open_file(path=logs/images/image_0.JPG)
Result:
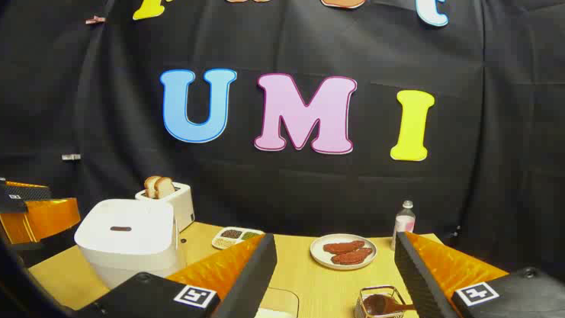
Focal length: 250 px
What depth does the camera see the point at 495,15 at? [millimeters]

652mm

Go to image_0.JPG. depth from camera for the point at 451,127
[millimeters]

828mm

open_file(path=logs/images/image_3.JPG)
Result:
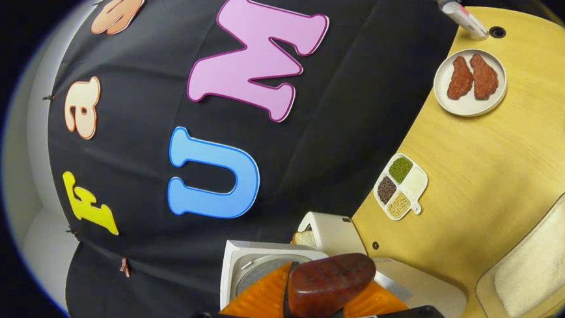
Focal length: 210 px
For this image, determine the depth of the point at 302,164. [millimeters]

606mm

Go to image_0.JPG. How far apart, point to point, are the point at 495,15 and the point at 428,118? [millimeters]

785mm

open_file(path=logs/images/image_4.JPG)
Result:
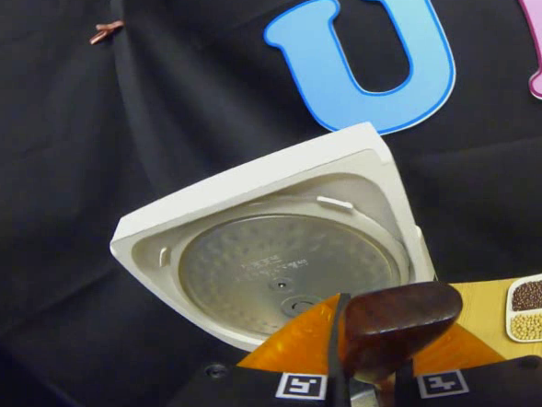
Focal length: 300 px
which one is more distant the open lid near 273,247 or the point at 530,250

The point at 530,250

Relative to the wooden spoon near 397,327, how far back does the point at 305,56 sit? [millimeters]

373mm

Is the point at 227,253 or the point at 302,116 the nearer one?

The point at 227,253

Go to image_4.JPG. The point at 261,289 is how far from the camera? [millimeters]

237mm

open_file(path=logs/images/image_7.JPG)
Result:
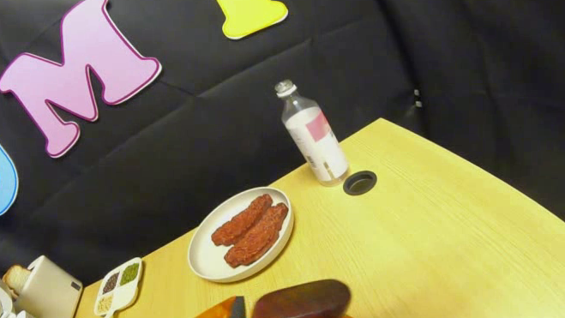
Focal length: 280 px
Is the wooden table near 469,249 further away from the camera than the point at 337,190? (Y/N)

N

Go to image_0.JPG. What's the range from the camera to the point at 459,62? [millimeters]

790mm

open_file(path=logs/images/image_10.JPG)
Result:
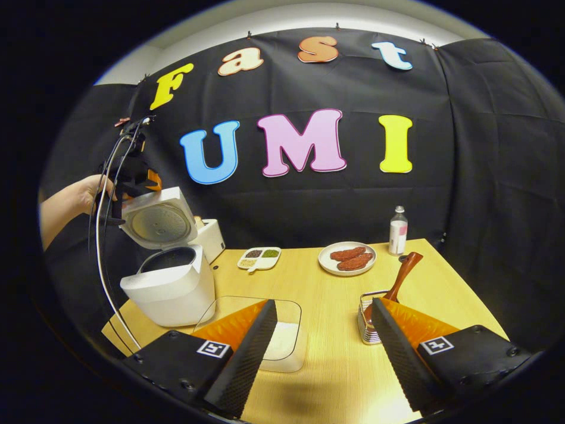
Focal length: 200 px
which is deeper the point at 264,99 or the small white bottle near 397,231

The point at 264,99

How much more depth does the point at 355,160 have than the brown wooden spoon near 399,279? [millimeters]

440mm

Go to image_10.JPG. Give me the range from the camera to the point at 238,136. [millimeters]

760mm

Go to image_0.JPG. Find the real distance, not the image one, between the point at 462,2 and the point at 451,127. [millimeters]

797mm

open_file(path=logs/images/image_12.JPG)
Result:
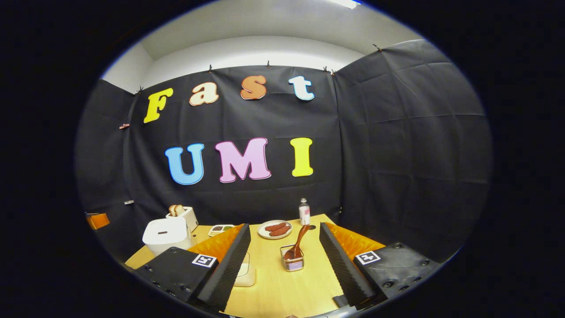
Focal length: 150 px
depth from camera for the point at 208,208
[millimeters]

841mm

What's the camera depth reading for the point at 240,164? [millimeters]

908mm

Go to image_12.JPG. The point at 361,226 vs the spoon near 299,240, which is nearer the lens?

The spoon near 299,240

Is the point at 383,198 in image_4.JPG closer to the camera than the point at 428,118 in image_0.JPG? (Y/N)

Y

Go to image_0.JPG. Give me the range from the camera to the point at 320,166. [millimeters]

867mm

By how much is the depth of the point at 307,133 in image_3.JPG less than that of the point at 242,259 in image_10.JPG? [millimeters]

144mm

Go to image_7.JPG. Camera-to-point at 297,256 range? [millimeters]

344mm

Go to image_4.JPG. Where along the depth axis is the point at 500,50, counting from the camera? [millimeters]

270mm

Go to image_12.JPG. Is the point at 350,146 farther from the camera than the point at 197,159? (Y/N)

Y

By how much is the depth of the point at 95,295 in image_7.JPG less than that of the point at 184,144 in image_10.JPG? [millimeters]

312mm

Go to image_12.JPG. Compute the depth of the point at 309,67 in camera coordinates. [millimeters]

1090mm

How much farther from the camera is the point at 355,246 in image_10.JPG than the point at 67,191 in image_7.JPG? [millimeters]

156mm

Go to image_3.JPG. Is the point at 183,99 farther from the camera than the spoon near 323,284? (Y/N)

Y

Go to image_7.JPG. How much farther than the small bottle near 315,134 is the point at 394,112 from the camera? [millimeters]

342mm

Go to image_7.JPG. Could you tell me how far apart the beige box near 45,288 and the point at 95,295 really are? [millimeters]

141mm

